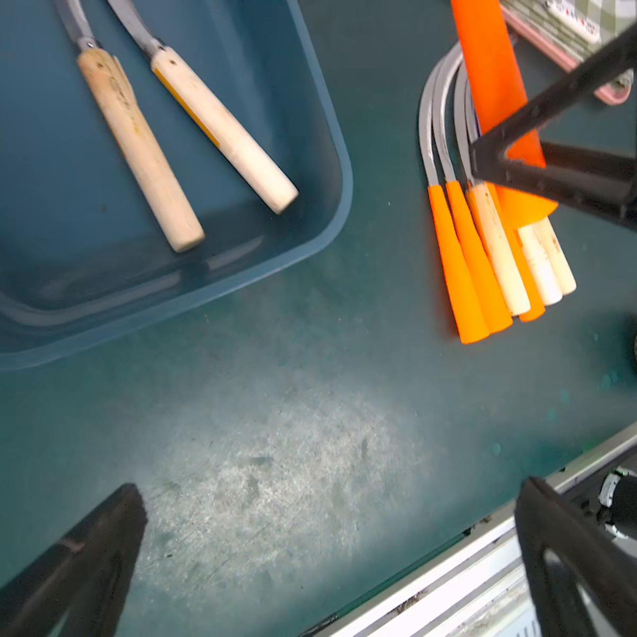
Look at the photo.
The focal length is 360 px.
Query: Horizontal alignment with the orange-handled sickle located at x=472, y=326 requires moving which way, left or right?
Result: right
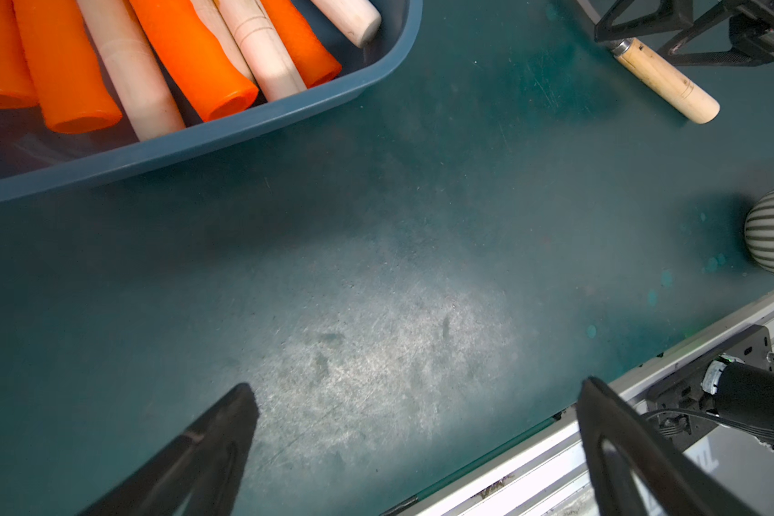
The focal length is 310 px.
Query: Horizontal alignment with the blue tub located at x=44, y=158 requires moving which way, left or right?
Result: left
